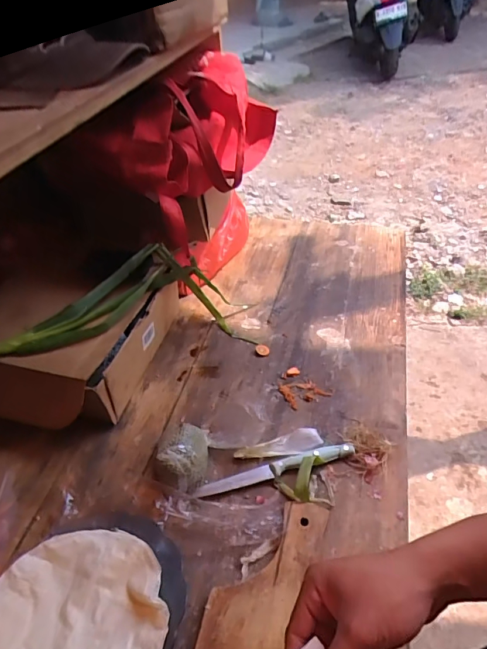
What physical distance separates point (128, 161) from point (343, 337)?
0.434 metres

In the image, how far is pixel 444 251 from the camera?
2225mm

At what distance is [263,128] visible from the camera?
2.533ft

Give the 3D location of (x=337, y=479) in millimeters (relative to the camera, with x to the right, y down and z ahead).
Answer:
(119, 197, 553)

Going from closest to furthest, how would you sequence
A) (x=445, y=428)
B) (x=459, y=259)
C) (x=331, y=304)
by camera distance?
1. (x=331, y=304)
2. (x=445, y=428)
3. (x=459, y=259)

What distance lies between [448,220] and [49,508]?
8.098 ft

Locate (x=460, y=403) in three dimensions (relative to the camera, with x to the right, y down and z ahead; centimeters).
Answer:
(76.9, 27.9, 154.0)

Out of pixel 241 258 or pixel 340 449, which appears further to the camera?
pixel 241 258

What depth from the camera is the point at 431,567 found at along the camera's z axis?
0.332m

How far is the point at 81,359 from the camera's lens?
1.884 feet

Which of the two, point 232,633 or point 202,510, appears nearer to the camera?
point 232,633

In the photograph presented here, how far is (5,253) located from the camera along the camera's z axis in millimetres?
689

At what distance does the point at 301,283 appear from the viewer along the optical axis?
831mm

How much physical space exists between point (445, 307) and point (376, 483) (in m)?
1.569

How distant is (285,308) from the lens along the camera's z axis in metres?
0.781

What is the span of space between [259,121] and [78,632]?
0.759 meters

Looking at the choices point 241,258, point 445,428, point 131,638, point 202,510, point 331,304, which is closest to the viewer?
point 131,638

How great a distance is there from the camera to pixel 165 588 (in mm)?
469

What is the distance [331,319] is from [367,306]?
7.8cm

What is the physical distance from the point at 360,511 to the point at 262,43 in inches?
105.57

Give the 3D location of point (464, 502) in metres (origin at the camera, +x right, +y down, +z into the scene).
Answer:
(0.666, 0.537, 1.313)

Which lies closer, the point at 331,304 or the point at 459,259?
the point at 331,304

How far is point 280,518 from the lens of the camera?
0.494m
